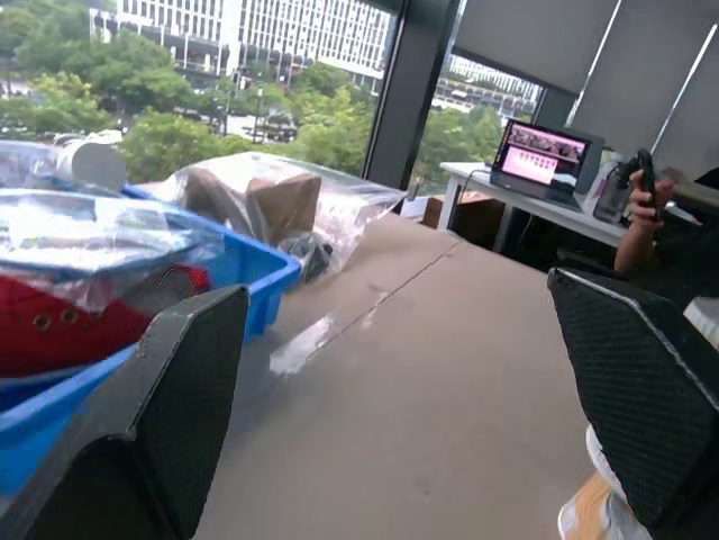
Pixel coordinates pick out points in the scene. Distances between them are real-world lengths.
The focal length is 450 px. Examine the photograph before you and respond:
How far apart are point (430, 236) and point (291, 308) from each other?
13.70 inches

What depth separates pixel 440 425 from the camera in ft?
1.091

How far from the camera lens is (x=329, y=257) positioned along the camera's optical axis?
0.534 m

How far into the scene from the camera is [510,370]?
423 millimetres

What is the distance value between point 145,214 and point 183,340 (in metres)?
0.317

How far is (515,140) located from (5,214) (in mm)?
1635

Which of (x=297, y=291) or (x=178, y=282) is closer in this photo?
(x=178, y=282)

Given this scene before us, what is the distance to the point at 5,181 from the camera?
338 millimetres

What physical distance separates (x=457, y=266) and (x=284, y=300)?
0.290m

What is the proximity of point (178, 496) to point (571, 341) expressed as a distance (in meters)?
0.076

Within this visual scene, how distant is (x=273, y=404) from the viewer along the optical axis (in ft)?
1.027

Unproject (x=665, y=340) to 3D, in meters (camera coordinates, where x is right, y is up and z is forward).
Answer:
(0.046, -0.010, 0.066)

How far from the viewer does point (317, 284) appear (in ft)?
1.623

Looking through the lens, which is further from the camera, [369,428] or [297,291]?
[297,291]

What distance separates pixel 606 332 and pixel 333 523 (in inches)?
8.41

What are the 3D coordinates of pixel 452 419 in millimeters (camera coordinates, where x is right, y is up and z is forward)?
(70, -113, 344)

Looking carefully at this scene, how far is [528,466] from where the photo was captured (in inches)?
12.40

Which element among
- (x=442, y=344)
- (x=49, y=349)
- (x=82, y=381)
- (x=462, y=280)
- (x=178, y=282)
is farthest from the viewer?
(x=462, y=280)

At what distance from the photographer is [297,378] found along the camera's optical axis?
13.57 inches

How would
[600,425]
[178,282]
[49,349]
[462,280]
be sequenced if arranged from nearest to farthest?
[600,425] → [49,349] → [178,282] → [462,280]

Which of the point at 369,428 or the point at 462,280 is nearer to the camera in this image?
the point at 369,428

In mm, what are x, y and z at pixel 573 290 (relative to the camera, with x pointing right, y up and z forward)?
(44, -4, 92)

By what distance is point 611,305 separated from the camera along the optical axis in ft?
0.255
